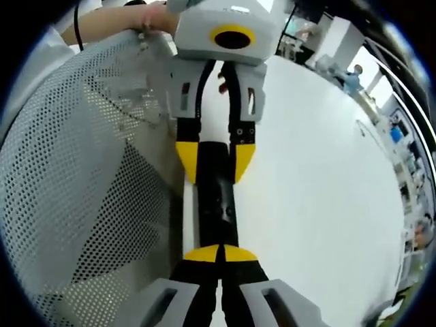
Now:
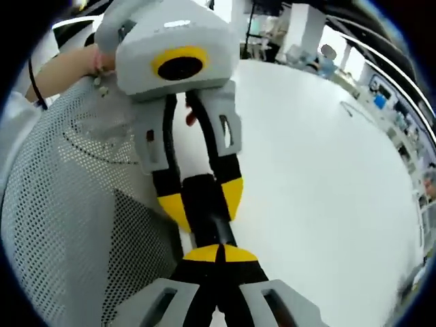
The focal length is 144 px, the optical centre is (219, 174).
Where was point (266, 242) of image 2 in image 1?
[262, 217]
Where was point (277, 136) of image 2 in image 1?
[291, 129]
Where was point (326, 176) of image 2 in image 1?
[327, 178]
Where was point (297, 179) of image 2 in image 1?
[300, 171]
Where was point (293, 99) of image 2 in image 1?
[313, 103]
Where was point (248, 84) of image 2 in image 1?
[274, 78]
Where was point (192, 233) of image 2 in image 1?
[197, 191]
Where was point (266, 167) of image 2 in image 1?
[275, 152]
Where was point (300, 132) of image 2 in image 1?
[312, 133]
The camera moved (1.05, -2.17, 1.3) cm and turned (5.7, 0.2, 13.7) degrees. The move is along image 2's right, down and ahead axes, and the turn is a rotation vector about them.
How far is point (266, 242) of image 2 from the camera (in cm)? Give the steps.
Match in image 1: (262, 217)
Lens distortion: too large to triangulate
Depth by eye ≈ 13.7 cm
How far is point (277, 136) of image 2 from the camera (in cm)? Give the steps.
Match in image 1: (291, 129)
Lens distortion: too large to triangulate
Depth by eye ≈ 22.3 cm
